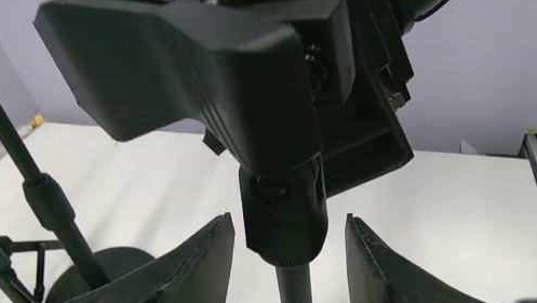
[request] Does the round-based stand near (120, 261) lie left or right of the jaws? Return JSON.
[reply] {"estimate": "left"}
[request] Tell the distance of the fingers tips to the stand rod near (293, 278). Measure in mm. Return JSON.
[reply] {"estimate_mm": 21}
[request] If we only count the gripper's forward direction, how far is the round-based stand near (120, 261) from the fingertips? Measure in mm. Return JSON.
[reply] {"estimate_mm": 121}
